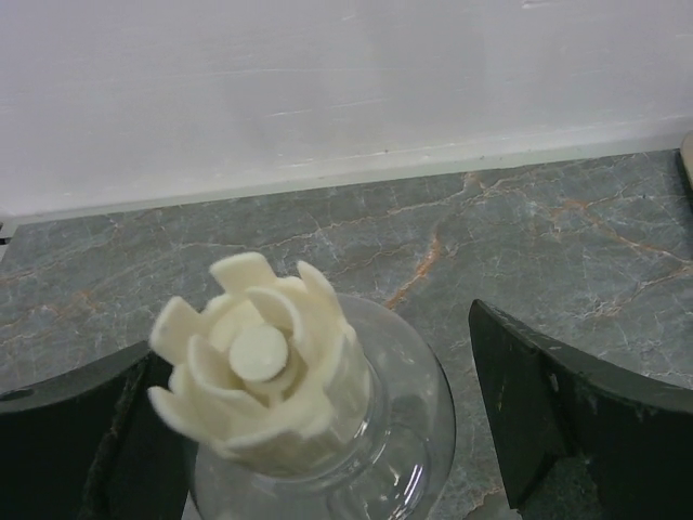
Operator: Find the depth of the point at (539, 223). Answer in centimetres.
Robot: 28.6 cm.
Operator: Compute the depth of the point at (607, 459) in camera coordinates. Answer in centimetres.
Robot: 6.5 cm.
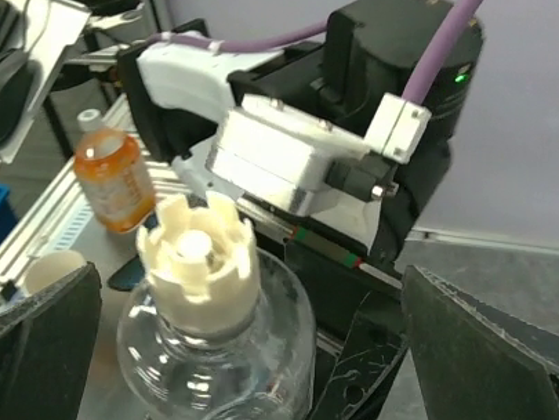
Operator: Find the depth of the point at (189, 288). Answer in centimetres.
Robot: 13.9 cm.
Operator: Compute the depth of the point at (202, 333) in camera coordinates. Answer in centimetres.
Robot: 15.2 cm.
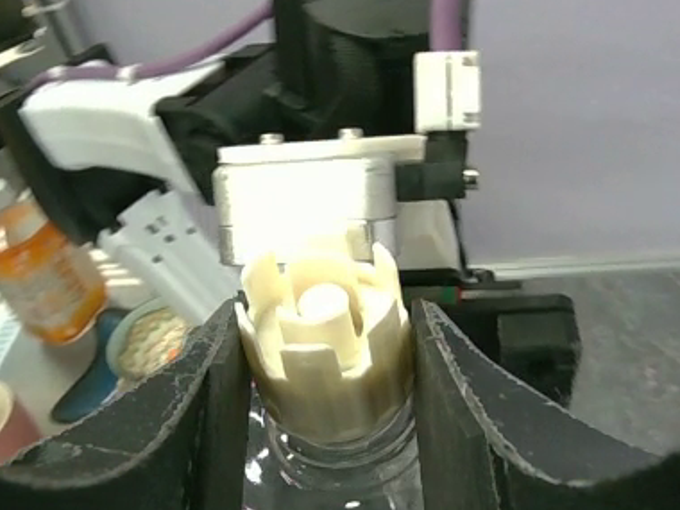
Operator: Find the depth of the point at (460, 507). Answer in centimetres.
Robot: 8.9 cm.
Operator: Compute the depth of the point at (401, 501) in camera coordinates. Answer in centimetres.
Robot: 15.2 cm.
